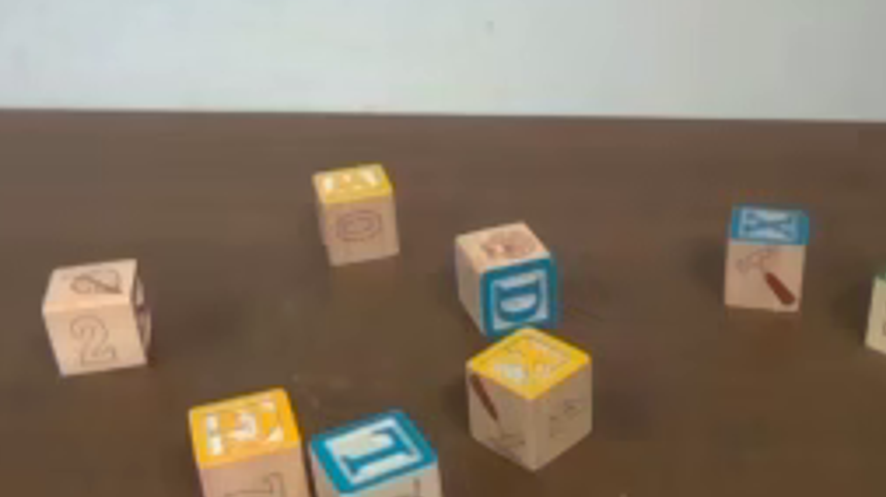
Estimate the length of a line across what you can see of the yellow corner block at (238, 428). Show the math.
Real size ≈ 3.0 cm
Edges: (195, 440), (294, 415)
Apparent size = √((294 - 195)² + (440 - 415)²) = 102 px
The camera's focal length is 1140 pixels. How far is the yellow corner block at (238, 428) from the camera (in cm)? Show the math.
Depth = focal length × real size / apparent size = 1140 × 3.0 / 102 = 33.5 cm
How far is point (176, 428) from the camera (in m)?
0.39
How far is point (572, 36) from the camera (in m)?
0.60
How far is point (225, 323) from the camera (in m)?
0.45
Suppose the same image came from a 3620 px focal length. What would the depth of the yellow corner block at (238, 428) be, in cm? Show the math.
Depth = focal length × real size / apparent size = 3620 × 3.0 / 102 = 106.5 cm
